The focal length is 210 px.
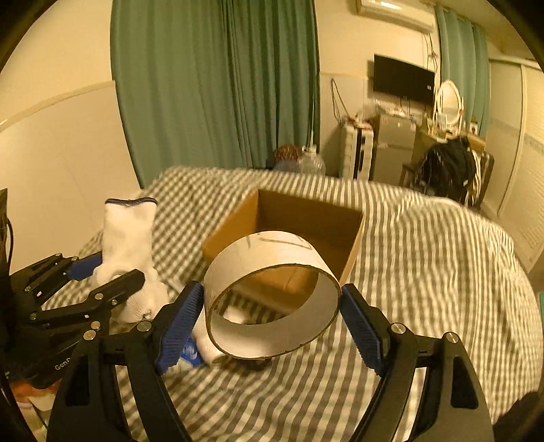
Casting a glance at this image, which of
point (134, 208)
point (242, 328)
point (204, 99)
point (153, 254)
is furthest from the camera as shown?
point (204, 99)

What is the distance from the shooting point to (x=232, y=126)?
2075 millimetres

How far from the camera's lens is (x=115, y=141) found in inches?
26.07

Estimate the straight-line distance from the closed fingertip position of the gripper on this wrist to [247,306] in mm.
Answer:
260

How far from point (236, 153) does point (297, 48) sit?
4.575 ft

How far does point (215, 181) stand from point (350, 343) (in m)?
0.490

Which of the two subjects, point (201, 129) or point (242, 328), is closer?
point (242, 328)

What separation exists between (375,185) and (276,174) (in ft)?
1.050

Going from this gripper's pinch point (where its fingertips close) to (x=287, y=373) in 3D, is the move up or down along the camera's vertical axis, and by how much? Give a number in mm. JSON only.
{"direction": "down", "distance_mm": 165}

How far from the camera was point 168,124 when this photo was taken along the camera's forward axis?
3.471 feet

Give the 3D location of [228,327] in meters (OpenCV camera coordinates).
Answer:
(-0.030, 0.068, 0.130)

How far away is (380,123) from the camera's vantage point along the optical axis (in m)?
1.531

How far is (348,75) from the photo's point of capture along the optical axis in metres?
1.626

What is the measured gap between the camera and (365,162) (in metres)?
1.747

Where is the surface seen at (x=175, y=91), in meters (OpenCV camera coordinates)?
(-0.620, -0.875, 1.029)

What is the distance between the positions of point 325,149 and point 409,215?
1.990m

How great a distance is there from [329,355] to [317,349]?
0.110 ft

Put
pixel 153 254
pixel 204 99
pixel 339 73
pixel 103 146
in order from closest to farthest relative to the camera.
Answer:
pixel 153 254 → pixel 103 146 → pixel 204 99 → pixel 339 73

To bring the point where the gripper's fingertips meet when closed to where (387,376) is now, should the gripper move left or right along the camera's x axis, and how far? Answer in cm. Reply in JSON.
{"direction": "right", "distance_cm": 3.7}

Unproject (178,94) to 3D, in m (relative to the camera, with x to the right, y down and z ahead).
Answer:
(-0.611, -0.876, 1.067)

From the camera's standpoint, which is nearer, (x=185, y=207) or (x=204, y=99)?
(x=185, y=207)

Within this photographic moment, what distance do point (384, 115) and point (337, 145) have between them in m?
0.687

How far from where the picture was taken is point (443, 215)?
35.6 cm

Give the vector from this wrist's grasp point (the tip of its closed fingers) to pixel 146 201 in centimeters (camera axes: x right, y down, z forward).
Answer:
(-11.9, -6.2, 4.1)

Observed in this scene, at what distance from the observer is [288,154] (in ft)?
7.268

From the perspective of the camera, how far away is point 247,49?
1.635 meters

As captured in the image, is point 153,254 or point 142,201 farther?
point 153,254
